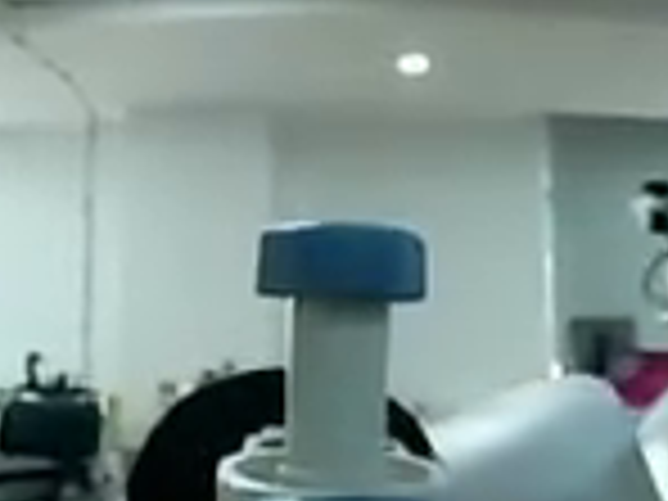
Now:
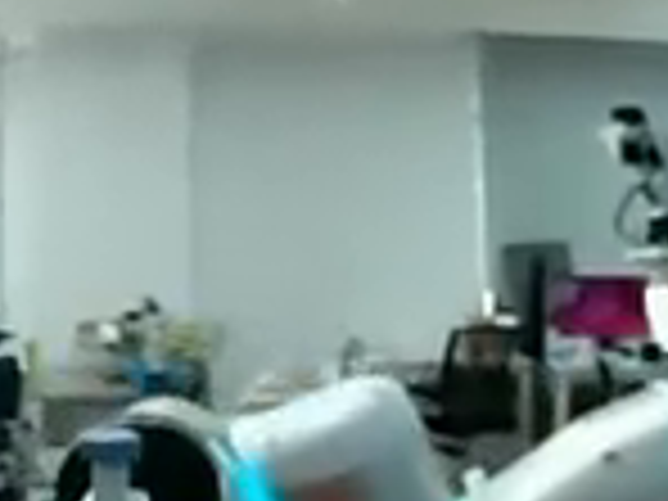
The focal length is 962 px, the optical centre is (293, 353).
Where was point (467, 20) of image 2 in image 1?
[535, 101]
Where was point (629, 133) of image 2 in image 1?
[658, 204]
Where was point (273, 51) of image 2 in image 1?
[350, 129]
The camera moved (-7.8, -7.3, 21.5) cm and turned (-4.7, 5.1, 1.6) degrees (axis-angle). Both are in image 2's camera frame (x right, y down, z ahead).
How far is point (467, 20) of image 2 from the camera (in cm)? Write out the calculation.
Same point in image 1: (535, 101)
Lens distortion: too large to triangulate
Estimated depth ~ 477.3 cm
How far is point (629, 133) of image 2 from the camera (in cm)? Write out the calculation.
Same point in image 1: (658, 204)
Lens distortion: too large to triangulate
Estimated depth ~ 202.8 cm
